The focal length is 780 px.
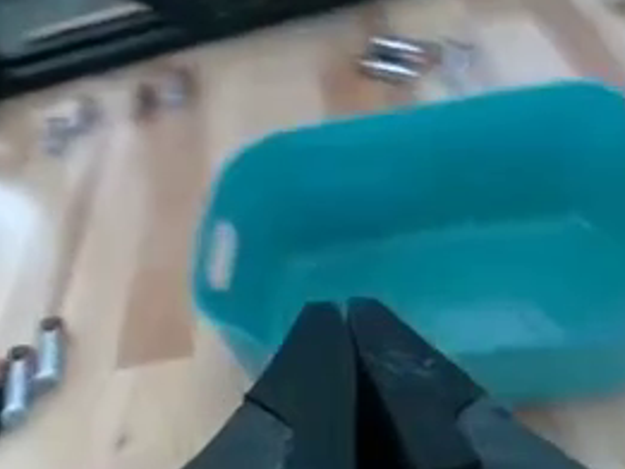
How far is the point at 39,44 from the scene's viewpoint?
2.684 ft

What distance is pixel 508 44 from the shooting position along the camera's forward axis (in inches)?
23.87

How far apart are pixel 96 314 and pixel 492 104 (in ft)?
0.850

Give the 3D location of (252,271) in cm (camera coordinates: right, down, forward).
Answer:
(-3.3, 2.0, 41.5)

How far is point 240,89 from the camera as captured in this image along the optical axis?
2.162ft

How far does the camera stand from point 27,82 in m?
0.772

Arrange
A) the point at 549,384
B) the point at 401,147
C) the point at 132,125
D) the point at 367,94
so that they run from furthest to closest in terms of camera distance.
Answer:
the point at 132,125, the point at 367,94, the point at 401,147, the point at 549,384

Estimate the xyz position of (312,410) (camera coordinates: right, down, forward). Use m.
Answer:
(0.000, 0.016, 0.074)

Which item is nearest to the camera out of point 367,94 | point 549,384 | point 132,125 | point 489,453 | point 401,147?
point 489,453

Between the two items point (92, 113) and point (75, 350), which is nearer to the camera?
point (75, 350)

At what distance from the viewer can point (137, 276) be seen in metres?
0.486

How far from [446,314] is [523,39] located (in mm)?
297

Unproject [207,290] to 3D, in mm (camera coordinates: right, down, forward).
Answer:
(-49, 26, 356)

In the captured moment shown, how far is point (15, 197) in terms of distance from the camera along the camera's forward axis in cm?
60.7

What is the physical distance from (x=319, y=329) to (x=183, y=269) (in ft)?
1.297

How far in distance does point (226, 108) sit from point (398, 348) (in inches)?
22.28

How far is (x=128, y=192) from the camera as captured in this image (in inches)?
22.49

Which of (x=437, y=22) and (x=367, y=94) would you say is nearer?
(x=367, y=94)

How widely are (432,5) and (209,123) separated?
0.758 ft

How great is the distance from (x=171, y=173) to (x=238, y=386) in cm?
23.1

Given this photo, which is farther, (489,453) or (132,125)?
(132,125)

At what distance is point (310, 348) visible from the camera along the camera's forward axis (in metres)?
0.089

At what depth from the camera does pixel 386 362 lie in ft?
0.279
